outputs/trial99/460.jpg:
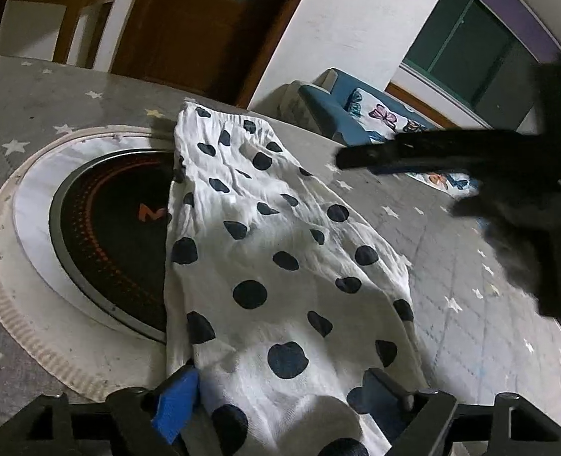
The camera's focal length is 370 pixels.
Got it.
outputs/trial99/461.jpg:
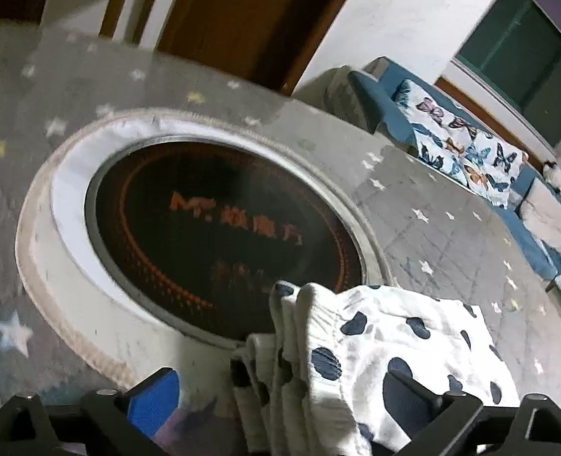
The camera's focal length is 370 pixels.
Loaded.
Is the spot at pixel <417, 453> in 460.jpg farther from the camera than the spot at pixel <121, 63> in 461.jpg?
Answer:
No
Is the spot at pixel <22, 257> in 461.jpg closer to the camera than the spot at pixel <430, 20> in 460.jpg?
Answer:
Yes
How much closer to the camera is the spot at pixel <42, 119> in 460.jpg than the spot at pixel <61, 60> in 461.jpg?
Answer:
7.2 cm
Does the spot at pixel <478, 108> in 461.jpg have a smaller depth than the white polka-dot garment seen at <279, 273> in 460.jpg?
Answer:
No
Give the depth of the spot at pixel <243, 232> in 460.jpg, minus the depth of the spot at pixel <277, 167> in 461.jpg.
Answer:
-11.9 cm
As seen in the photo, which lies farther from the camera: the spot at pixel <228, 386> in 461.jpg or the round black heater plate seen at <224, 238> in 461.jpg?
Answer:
The round black heater plate seen at <224, 238> in 461.jpg
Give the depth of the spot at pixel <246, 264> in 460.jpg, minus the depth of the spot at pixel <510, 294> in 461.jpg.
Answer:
-20.8 cm
